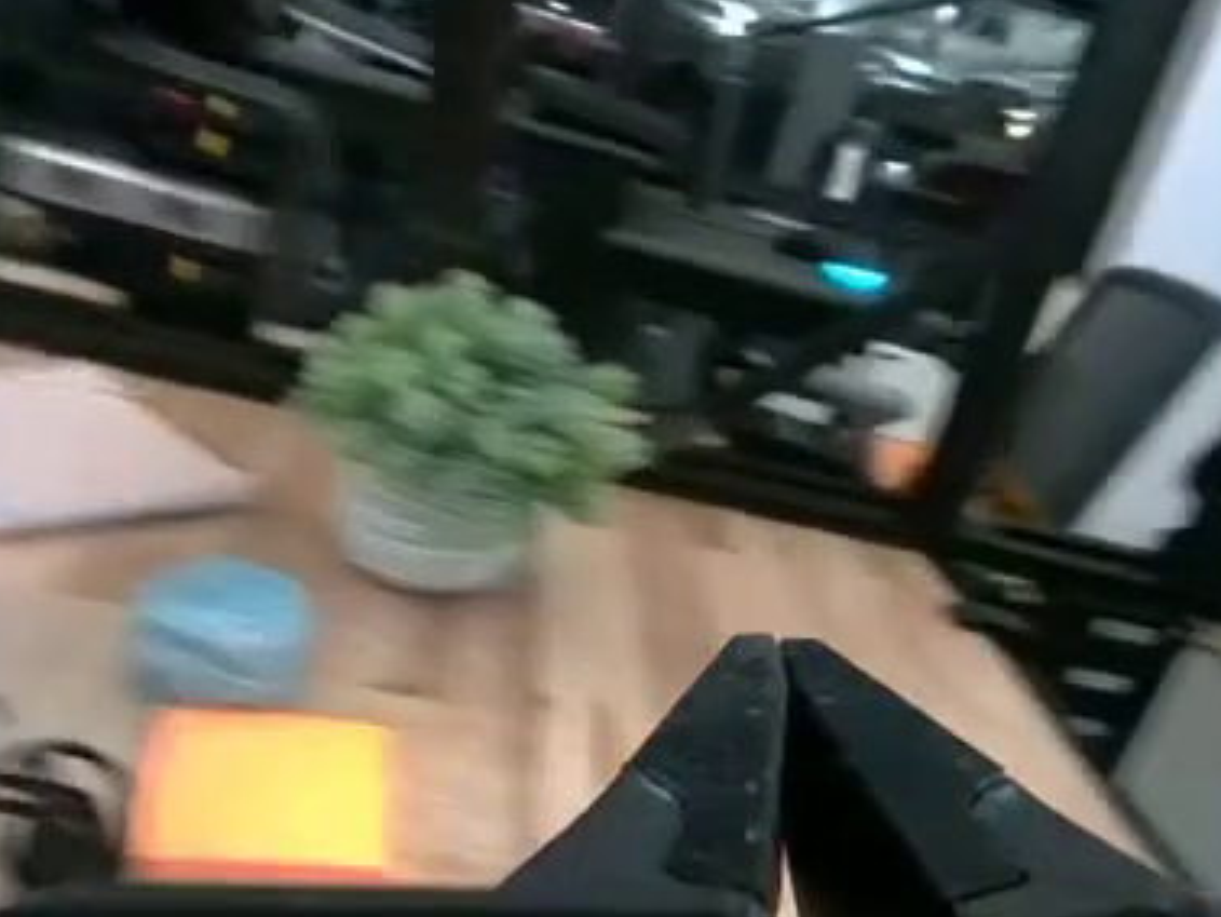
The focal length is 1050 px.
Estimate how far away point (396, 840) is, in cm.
34.8
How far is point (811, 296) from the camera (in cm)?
105.9
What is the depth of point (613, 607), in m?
0.549
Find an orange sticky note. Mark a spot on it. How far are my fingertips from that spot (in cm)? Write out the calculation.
Where the fingertips would meet: at (748, 683), depth: about 11.0 cm
Orange sticky note: at (263, 782), depth: about 33.8 cm
Ahead = object depth - fingertip depth = 33.8 - 11.0 = 22.8 cm
Right of the fingertips: about -13.5 cm
Down from the fingertips: about 7.2 cm
Distance = sqrt(ahead^2 + right^2 + down^2) = sqrt(22.8^2 + (-13.5)^2 + 7.2^2) = 27.5 cm
